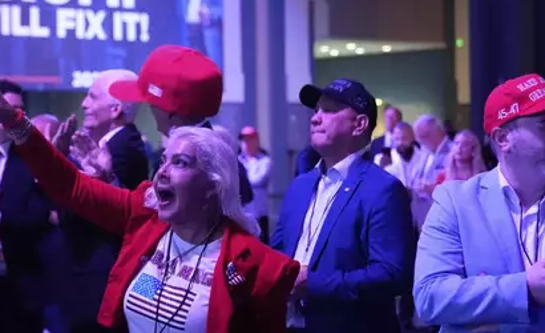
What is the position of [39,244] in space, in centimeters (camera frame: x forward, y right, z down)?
(386, -93, 31)

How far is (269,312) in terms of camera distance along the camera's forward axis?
240 centimetres

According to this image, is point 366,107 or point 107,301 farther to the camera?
point 366,107

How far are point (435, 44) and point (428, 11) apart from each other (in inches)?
29.3

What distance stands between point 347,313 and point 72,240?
1291 millimetres

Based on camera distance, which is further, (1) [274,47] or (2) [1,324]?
(1) [274,47]

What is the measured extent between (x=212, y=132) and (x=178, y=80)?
0.59m

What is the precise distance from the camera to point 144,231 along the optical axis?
101 inches

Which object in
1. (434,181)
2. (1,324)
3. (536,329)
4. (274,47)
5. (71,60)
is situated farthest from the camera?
(274,47)

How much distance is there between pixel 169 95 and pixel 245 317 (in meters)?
0.97

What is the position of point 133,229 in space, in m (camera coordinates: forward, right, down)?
(2.67, -0.38, 0.17)

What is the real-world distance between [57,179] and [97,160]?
58 cm

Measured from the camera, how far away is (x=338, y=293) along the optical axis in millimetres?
2943

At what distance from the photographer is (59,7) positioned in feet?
43.3

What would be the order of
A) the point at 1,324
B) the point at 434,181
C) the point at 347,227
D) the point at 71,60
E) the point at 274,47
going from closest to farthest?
1. the point at 347,227
2. the point at 1,324
3. the point at 434,181
4. the point at 71,60
5. the point at 274,47

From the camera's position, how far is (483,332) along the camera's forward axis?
242 cm

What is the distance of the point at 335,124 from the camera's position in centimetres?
317

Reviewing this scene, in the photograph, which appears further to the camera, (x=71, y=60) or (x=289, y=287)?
(x=71, y=60)

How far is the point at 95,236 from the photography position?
3.80m

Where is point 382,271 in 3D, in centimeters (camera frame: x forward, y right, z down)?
(296, 33, 31)

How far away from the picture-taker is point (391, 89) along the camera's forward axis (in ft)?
63.7

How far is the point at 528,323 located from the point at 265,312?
62 centimetres

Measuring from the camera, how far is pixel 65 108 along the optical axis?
51.5 ft
